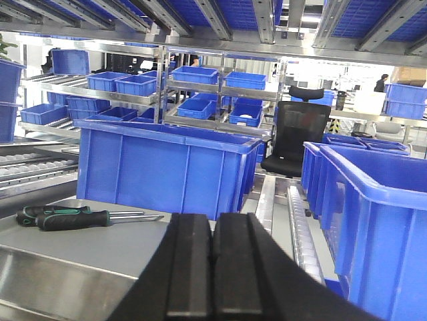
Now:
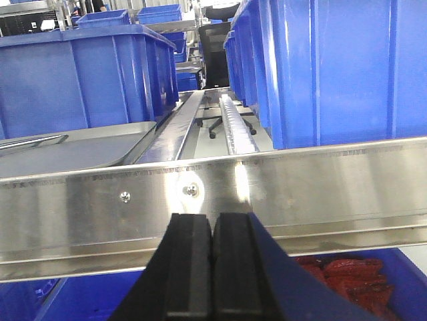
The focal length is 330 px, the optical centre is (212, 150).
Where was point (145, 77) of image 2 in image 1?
[238, 184]
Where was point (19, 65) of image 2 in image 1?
[144, 151]
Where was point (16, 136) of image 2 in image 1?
[123, 203]
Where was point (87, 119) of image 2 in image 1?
[183, 205]
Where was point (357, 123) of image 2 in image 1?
out of view
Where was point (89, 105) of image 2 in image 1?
[187, 195]
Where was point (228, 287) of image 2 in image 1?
on the gripper
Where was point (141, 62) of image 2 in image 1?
[239, 172]
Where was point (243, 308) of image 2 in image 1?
on the gripper
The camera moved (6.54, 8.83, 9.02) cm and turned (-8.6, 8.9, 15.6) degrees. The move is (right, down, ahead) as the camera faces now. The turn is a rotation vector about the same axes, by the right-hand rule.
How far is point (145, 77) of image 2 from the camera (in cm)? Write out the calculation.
In image 1: (238, 184)
Lens distortion: small
Corrected for the turn = (238, 184) rotated by (8.6, -8.9, -15.6) degrees = (189, 134)
Disparity in y = 134 − 77 = 57 px
Pixels from centre = 134 − 150 = -16 px
Depth = (focal length × move down − pixels from centre × move ahead) / disparity = (330 × 8.83 − (-16) × 9.02) / 57 = (2913.9 − (-144.32)) / 57 = 3058.22 / 57 = 53.7 cm
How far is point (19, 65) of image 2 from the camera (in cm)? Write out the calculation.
In image 1: (144, 151)
Lens distortion: small
Corrected for the turn = (144, 151) rotated by (8.6, -8.9, -15.6) degrees = (84, 127)
Disparity in x = 84 − 19 = 65 px
Pixels from centre = 84 − 212 = -128 px
Depth = (focal length × move right − pixels from centre × move ahead) / disparity = (330 × 6.54 − (-128) × 9.02) / 65 = (2158.2 − (-1154.56)) / 65 = 3312.76 / 65 = 51.0 cm
